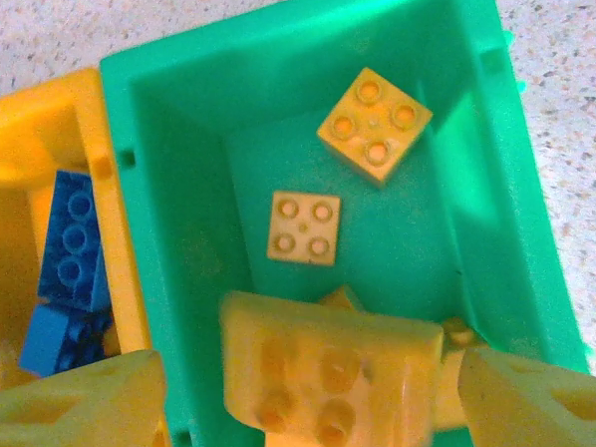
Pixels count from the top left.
Input: How far is the blurred yellow lego at [329, 375] from me, looking through this camera, in cm?
Output: Around 10.2cm.
Input: Tell me the distance from the camera to pixel [424, 336]. Report lengths in cm.
Output: Around 9.8cm.
Input: Please give distance of the blurred yellow lego at [329, 375] from pixel [580, 15]. Report lengths in cm.
Output: Around 18.8cm.
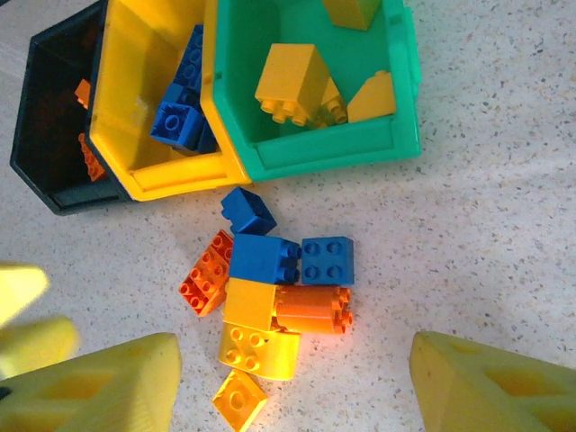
Input: How far is the yellow bin at [171, 186] from me, looking through this camera, in cm?
Output: Around 29.0cm.
Input: Tell me the distance from the camera to the loose legos at [270, 297]. Report lengths in cm.
Output: Around 23.5cm.
Input: Please give distance of the counter at [468, 225] from the yellow bin at [171, 186]. Report lengths in cm.
Output: Around 22.3cm.
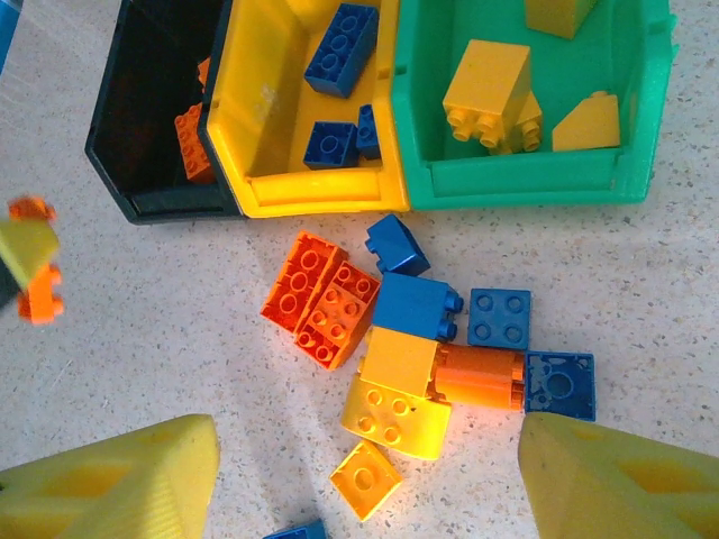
Input: How far is pixel [108, 204] from me, looking through this camera, in cm?
Output: Around 42.3cm.
Input: Tell me the distance from the camera to pixel [260, 477]. Report lengths in cm.
Output: Around 29.2cm.
Input: Please give distance of pixel [178, 266] from the green bin at [517, 185]. Report lengths in cm.
Output: Around 27.5cm.
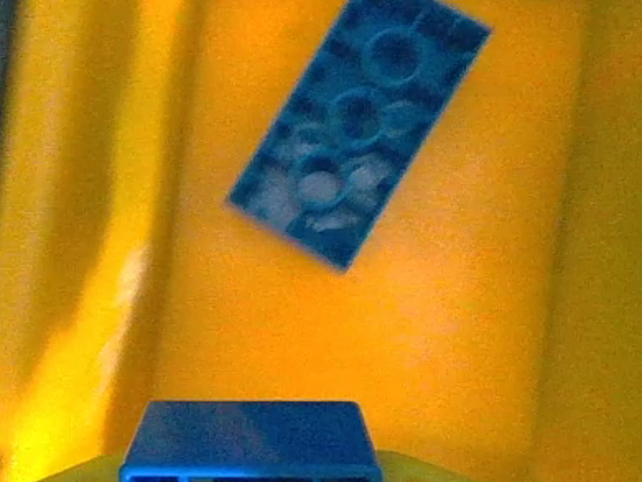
Input: How far is the yellow container at [94, 178] from me, looking through this camera, in cm?
Output: Around 10.6cm.
Input: Tell me the distance from the camera to pixel [532, 423]. Report lengths in cm.
Output: Around 16.7cm.
Input: Please give distance of the yellow container at [94, 178] from the flat blue lego at [359, 115]. Report lengths in cm.
Output: Around 6.5cm.
